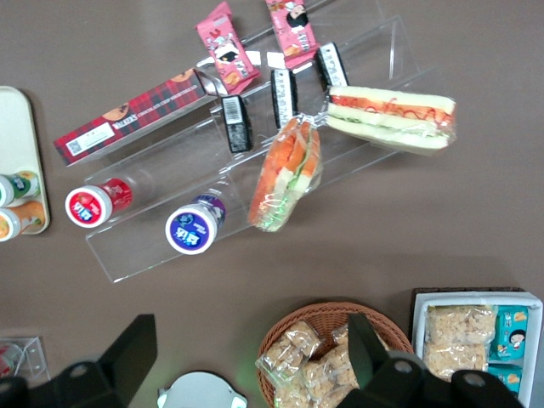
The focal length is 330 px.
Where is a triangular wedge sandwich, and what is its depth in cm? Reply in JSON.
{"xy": [285, 174], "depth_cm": 32.9}
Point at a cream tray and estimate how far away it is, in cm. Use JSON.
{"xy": [17, 153], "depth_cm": 59.1}
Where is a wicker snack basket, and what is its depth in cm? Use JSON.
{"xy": [331, 348], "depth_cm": 61.9}
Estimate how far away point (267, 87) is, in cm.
53.4
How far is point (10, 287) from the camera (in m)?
0.659
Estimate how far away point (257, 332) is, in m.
0.655
